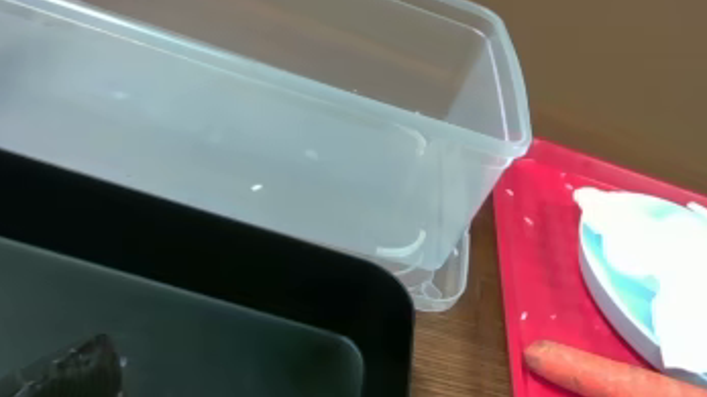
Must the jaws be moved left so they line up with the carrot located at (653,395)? No
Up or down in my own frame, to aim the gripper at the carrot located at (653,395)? Down
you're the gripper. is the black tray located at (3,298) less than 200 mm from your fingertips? No
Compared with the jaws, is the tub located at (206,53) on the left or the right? left
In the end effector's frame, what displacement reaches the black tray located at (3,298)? Left 179 mm / down 102 mm / forward 136 mm
